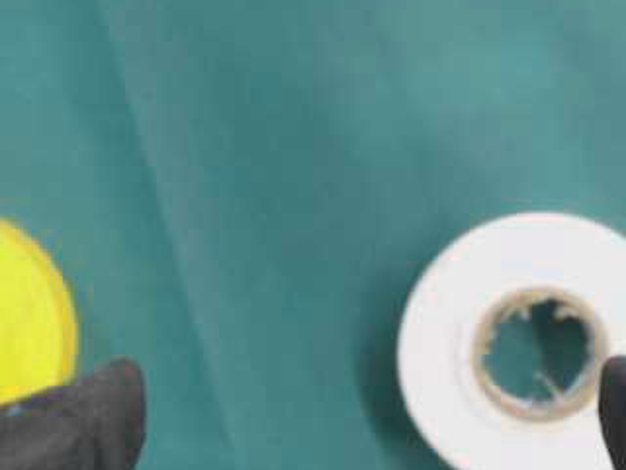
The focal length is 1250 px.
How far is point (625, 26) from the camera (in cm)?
34.5
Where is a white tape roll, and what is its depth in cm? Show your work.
Pixel: (513, 443)
Edge pixels: (454, 468), (614, 231)
Size in the image = sqrt((614 - 454)^2 + (468 - 231)^2) = 286 px
True size: about 7.7 cm
Distance from the camera = focal length * true size / size in the image = 1250 * 7.7 / 286 = 33.7 cm
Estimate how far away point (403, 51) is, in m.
0.347
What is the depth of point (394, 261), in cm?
35.2
